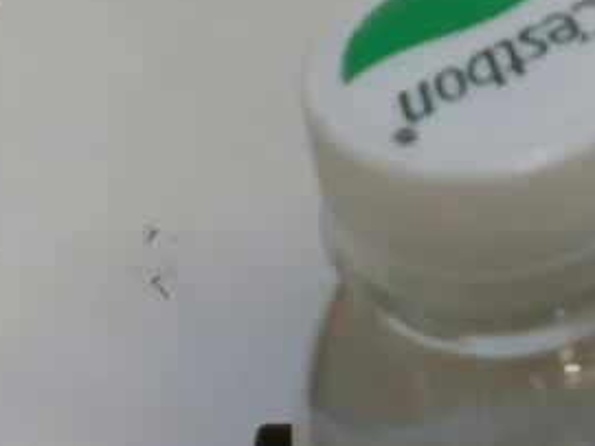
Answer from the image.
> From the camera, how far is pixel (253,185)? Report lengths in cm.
Pixel (253,185) lies at roughly 38.4 cm from the camera.
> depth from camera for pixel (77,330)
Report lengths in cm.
Pixel (77,330) appears at a camera distance of 36.2 cm.
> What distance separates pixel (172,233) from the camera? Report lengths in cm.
Pixel (172,233) lies at roughly 37.8 cm from the camera.
